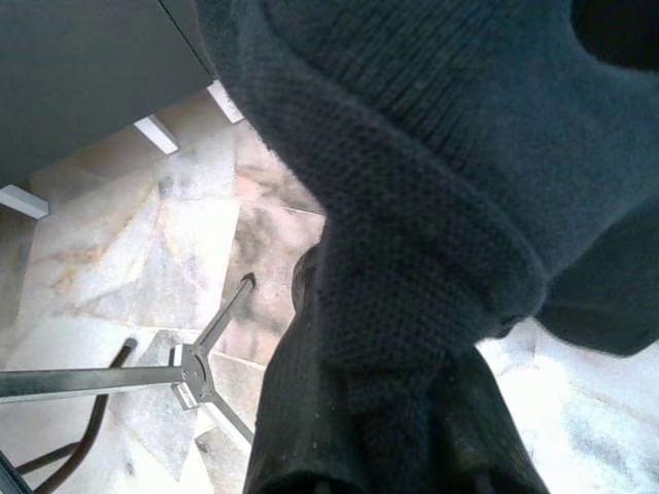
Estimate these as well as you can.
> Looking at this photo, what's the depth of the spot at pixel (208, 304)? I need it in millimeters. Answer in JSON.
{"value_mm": 813}
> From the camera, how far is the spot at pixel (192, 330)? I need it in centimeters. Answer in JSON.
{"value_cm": 80.8}
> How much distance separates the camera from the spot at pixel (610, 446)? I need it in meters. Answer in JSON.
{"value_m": 0.582}
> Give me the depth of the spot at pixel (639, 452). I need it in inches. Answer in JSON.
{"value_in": 22.5}
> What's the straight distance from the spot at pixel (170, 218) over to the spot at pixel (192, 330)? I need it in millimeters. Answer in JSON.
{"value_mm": 260}
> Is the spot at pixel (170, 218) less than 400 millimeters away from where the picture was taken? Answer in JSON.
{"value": false}
